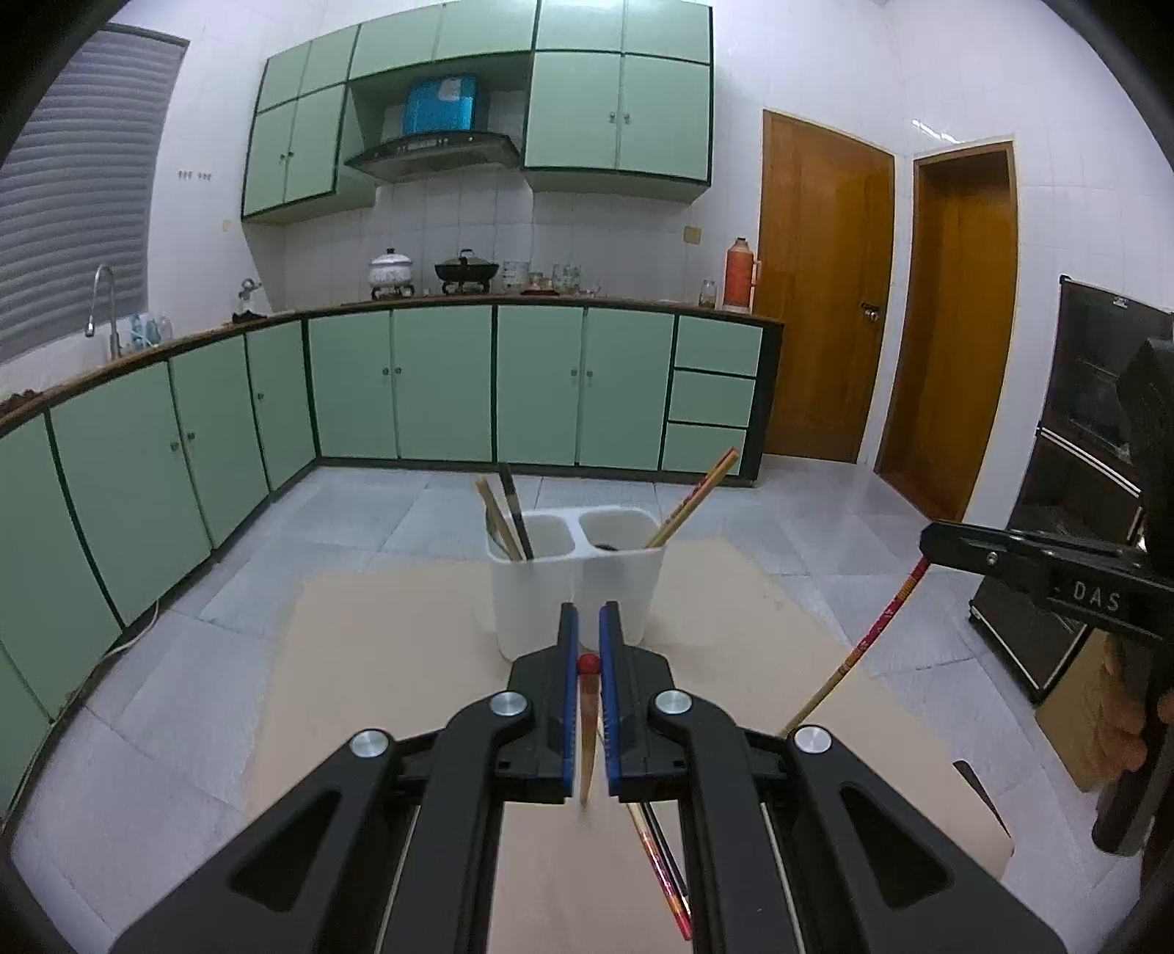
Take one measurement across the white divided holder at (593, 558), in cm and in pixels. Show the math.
True size ≈ 13.9 cm
Opposite edges: (492, 588), (659, 570)
Apparent size = sqrt((659 - 492)^2 + (588 - 570)^2) = 168 px
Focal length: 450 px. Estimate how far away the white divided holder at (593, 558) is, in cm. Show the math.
Distance from the camera = focal length * true size / apparent size = 450 * 13.9 / 168 = 37.2 cm
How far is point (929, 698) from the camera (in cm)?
87.2
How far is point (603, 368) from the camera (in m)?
1.768
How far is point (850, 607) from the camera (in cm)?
124.1
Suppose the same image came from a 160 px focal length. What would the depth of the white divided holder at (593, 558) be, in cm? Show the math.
Distance from the camera = focal length * true size / apparent size = 160 * 13.9 / 168 = 13.2 cm
